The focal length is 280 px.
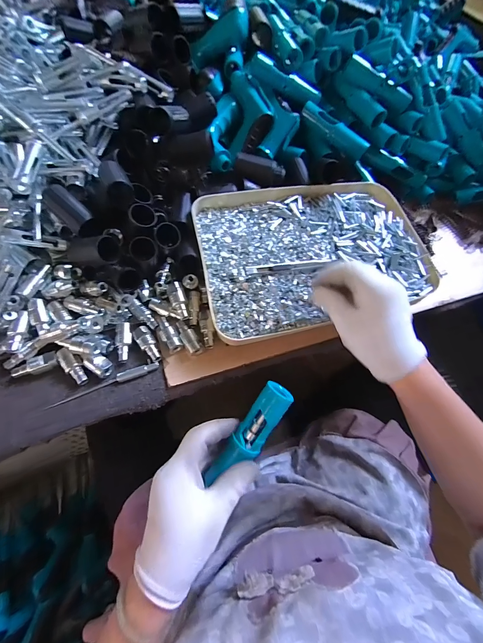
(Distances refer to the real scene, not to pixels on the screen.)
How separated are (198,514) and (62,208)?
14.22 inches

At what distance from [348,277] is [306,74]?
399mm

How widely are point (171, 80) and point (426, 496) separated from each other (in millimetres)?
757

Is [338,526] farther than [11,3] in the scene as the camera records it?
No

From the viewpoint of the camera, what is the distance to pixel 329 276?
29.7 cm

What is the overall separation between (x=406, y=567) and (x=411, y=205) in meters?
0.555

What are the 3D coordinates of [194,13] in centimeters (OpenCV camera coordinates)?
(-7.2, -46.9, 43.2)

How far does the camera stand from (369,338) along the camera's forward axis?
28.4 cm

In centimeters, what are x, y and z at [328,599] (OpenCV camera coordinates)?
(6.5, 20.9, 21.3)

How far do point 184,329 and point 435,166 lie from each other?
53.2cm

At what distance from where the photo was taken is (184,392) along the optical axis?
14.58 inches

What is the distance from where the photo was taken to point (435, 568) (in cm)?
24.4

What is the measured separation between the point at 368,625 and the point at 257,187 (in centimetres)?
48.7

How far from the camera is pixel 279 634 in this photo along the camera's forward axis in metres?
0.196

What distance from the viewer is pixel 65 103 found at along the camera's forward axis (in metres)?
0.371

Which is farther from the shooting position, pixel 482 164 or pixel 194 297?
pixel 482 164

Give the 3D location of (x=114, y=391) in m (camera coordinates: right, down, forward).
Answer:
(-0.159, 0.088, 0.356)

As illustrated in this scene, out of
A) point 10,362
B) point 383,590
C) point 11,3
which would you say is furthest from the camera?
point 11,3

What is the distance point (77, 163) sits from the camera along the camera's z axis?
351 millimetres

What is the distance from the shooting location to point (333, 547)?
0.297 metres

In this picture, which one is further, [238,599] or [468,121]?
[468,121]

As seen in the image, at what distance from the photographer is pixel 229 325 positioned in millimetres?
345

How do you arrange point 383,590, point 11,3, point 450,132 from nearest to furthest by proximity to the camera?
point 383,590
point 450,132
point 11,3
